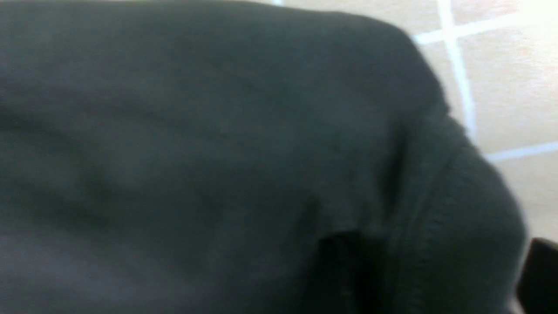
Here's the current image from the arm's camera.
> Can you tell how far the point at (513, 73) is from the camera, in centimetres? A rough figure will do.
12
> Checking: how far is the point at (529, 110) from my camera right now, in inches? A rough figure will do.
5
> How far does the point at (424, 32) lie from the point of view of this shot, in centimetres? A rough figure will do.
12
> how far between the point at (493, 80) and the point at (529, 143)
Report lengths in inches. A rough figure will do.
1
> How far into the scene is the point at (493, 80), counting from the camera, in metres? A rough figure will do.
0.12
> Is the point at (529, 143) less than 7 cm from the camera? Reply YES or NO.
NO.
